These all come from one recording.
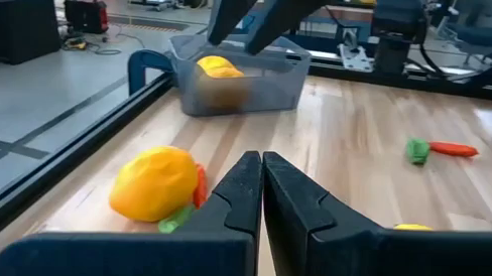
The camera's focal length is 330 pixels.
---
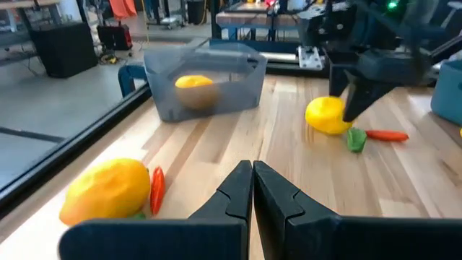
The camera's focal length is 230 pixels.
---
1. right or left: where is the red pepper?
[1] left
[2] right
1
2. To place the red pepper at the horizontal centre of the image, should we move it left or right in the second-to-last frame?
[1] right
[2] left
2
